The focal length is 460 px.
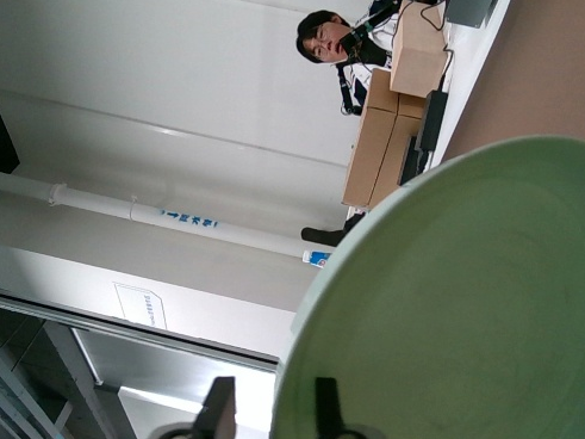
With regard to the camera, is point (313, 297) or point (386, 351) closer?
point (313, 297)

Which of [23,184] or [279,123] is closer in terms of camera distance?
[279,123]

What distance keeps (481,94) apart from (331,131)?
95.24 inches

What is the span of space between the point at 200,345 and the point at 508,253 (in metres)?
1.383

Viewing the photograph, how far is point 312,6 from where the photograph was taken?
252.9 centimetres

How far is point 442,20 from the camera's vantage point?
1078 mm

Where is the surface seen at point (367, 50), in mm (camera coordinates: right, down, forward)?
(340, -762, 2093)

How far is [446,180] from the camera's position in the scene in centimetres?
14.4

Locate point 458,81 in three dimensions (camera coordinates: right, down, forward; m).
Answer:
(0.284, -0.236, 0.787)

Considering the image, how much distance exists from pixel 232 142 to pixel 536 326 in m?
3.087

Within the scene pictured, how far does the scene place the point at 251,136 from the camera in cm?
311.8

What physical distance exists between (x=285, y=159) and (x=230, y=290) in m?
0.975

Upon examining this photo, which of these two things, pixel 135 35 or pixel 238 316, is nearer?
pixel 135 35

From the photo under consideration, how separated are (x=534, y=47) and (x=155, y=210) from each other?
3237mm

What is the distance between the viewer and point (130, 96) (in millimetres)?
3120

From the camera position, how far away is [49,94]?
325.4cm

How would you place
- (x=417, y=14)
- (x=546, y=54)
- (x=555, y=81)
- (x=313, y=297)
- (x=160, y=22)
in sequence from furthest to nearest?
(x=160, y=22) > (x=417, y=14) > (x=546, y=54) > (x=555, y=81) > (x=313, y=297)

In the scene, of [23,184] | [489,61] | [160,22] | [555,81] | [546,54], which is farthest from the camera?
[23,184]

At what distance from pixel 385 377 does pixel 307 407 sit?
1.40 inches

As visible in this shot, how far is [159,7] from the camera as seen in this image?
2.706 meters

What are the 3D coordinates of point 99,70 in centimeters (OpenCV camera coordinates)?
(-126.1, -96.9, 304.7)

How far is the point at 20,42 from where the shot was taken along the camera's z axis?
304.0 cm

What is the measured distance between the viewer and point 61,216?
3504mm
